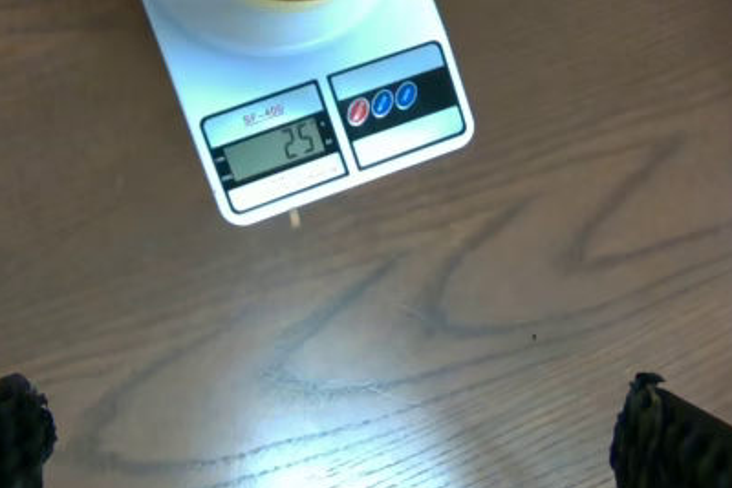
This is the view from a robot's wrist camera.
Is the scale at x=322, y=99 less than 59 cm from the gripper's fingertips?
Yes.
